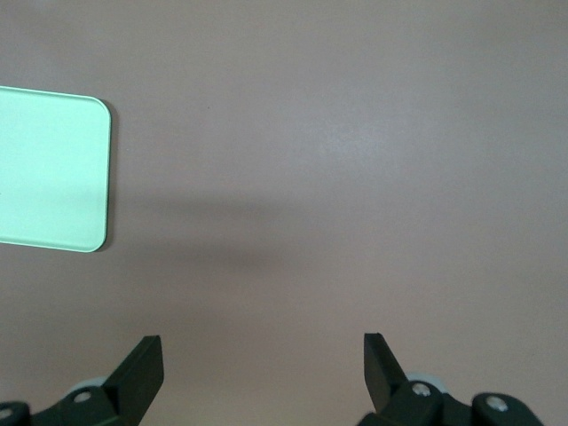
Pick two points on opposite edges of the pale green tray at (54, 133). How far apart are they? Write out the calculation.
Real size ≈ 26.6 cm
Edges: (50, 247), (55, 93)
Apparent size = sqrt((55 - 50)^2 + (247 - 93)^2) = 154 px
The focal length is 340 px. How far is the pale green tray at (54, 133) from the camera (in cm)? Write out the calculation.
Depth = focal length * real size / apparent size = 340 * 26.6 / 154 = 58.7 cm
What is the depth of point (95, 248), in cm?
60.0
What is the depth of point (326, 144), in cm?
57.5
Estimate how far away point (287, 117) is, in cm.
57.0
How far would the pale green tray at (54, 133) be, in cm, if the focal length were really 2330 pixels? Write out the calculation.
Depth = focal length * real size / apparent size = 2330 * 26.6 / 154 = 402.5 cm
